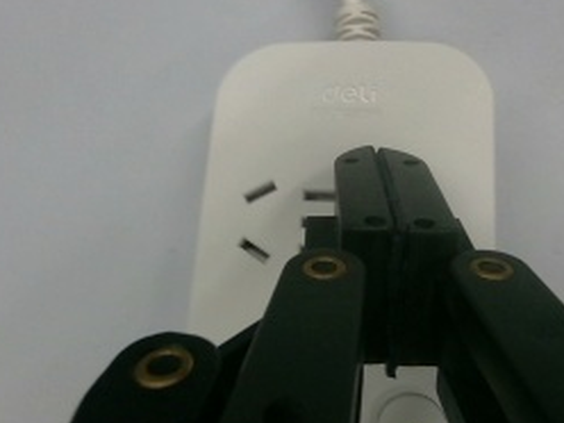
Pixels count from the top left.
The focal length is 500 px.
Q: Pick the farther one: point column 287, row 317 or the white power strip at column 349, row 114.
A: white power strip at column 349, row 114
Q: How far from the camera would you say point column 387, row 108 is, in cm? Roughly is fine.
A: 12
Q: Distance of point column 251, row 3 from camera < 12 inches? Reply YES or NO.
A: YES
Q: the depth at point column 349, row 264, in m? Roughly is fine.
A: 0.08
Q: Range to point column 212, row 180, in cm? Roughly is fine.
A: 13
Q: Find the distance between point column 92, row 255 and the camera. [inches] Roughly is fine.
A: 6
